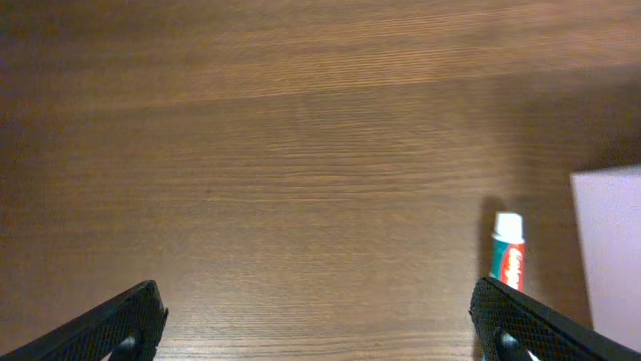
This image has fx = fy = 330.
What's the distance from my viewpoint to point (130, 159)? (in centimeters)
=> Approx. 34.8 centimeters
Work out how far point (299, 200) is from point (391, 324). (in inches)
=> Approx. 5.8 inches
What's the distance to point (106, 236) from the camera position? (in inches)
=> Approx. 13.9 inches
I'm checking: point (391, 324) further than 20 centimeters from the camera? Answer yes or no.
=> Yes
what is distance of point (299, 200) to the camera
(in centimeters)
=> Approx. 32.2 centimeters
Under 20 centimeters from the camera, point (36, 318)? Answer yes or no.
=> No
